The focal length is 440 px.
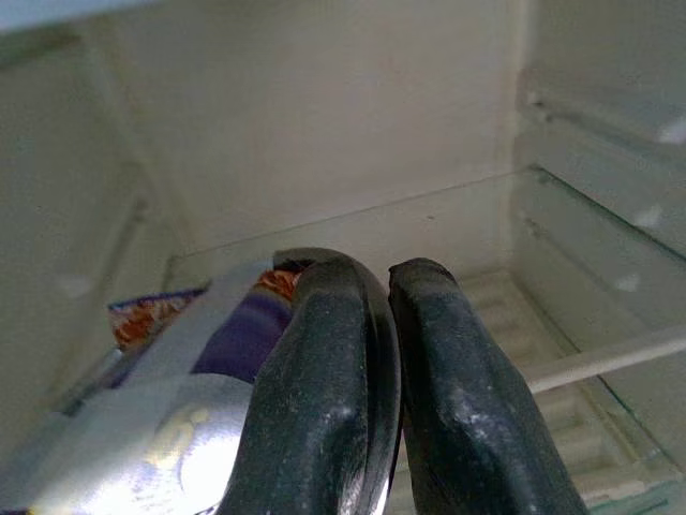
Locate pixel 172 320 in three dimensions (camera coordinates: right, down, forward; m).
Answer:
(-0.055, 0.022, 0.141)

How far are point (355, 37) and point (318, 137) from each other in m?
0.085

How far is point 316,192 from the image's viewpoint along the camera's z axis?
0.406 meters

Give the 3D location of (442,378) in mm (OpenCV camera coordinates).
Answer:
(14, 17, 60)

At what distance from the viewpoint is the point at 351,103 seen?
0.364 metres

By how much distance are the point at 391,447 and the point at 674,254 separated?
31.7 centimetres

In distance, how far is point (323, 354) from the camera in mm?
61

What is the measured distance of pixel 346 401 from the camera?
56 mm

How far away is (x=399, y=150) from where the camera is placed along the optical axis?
396mm

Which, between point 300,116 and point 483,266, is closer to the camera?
point 300,116

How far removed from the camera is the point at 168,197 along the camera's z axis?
382mm

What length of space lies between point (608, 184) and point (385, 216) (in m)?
0.193

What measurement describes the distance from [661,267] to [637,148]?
0.285ft

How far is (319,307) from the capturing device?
6.9 centimetres

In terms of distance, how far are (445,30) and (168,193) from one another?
10.56 inches

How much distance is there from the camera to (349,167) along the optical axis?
397 mm

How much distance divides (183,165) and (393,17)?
0.207m

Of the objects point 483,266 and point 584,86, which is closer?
point 584,86

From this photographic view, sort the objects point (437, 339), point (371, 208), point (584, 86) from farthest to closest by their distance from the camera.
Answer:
point (371, 208), point (584, 86), point (437, 339)

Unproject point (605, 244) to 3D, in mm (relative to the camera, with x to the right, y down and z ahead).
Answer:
(220, -8, 360)

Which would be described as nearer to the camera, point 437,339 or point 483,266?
point 437,339

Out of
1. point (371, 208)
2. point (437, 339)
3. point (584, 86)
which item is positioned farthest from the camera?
point (371, 208)

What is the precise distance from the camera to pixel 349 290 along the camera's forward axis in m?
0.075
